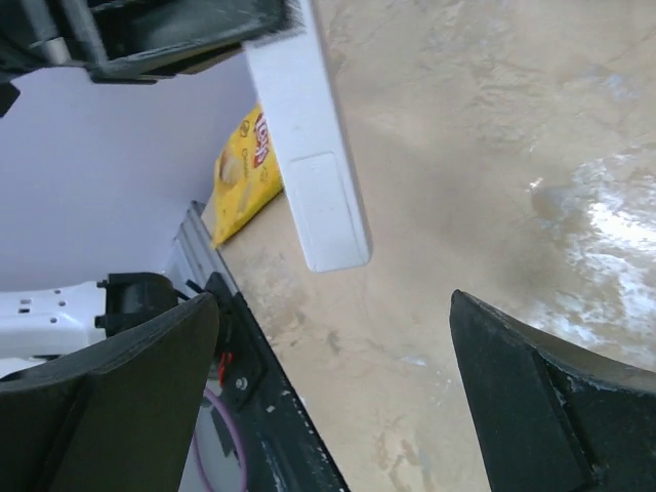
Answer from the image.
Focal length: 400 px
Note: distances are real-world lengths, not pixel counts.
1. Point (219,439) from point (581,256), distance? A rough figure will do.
42 cm
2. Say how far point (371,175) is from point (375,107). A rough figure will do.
8 cm
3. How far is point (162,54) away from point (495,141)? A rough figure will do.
23 cm
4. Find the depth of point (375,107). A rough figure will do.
41 cm
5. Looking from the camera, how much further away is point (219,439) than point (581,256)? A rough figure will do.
23 cm
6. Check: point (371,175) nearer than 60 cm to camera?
yes
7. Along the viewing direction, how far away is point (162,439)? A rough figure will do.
10 cm
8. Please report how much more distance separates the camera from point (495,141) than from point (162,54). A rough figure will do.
13 cm
